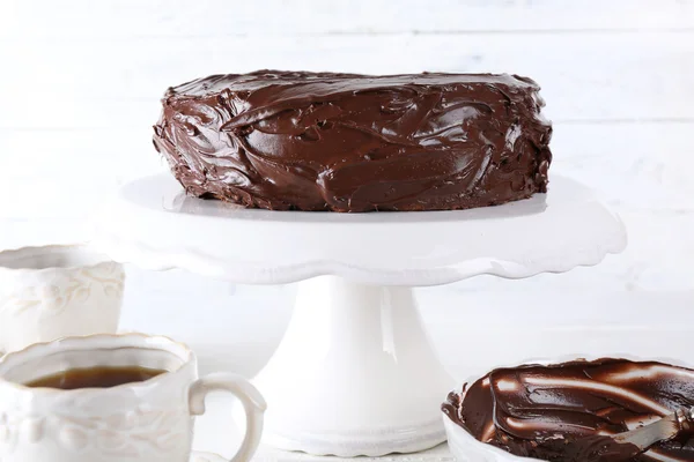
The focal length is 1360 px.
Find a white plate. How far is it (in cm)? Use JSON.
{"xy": [356, 239], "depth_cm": 69.1}
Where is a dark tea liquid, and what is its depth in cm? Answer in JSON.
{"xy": [95, 378], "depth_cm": 69.5}
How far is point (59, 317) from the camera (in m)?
0.832
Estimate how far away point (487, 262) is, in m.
0.695
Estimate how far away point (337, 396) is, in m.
0.835
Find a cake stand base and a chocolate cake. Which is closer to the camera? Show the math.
Cake stand base: pixel (354, 373), depth ≈ 84.3 cm
Chocolate cake: pixel (355, 140), depth ≈ 73.6 cm
Depths: 73.6 < 84.3
Closer: chocolate cake
